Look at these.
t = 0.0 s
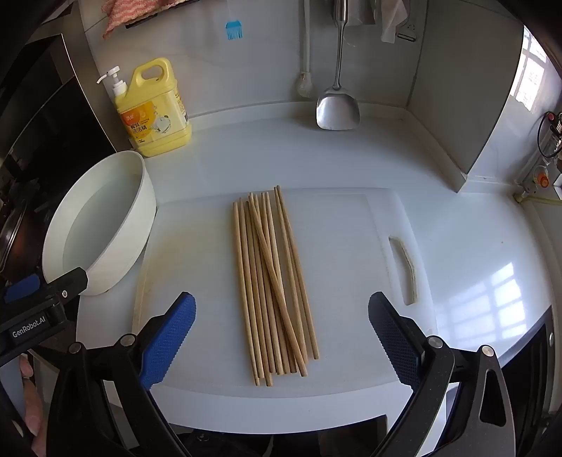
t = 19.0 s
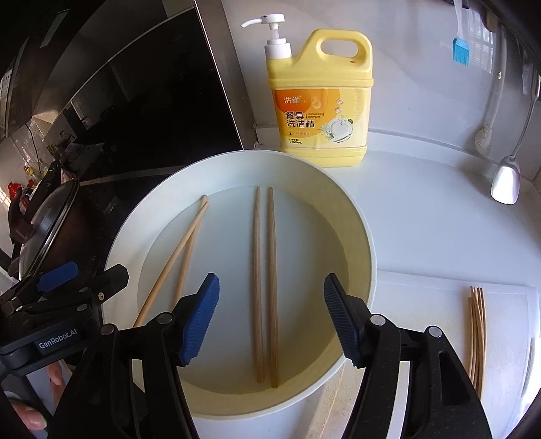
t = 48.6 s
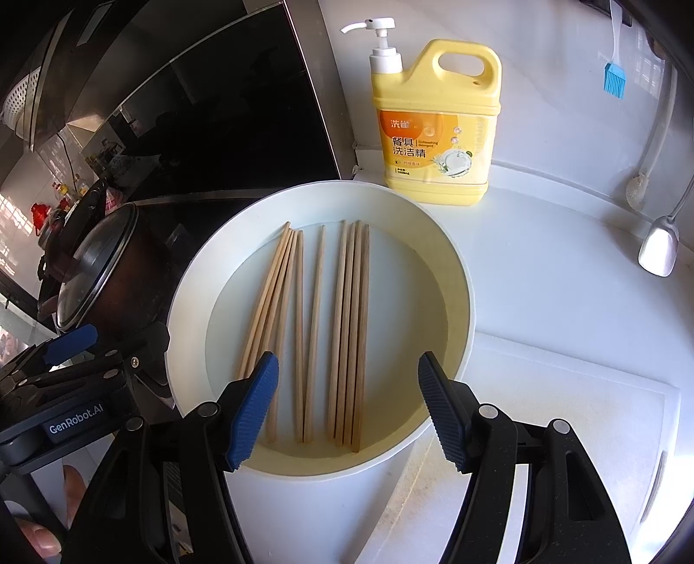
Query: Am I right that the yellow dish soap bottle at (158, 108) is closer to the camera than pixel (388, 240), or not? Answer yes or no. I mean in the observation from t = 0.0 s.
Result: no
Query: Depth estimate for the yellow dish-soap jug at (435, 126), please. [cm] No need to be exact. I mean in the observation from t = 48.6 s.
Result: 23
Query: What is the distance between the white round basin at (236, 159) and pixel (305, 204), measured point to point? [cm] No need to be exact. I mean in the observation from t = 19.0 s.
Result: 11
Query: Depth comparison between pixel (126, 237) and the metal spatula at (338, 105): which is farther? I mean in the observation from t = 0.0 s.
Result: metal spatula at (338, 105)
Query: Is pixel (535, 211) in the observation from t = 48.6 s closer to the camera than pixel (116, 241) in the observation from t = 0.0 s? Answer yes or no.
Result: no
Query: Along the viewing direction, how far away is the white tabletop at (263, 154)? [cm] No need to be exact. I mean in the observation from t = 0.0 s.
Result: 38
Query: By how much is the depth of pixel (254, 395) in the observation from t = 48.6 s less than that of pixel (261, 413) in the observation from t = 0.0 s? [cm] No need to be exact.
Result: 9
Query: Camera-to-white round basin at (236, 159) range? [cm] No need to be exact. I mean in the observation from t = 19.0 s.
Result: 26
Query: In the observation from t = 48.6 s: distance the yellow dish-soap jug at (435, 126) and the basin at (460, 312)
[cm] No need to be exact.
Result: 19
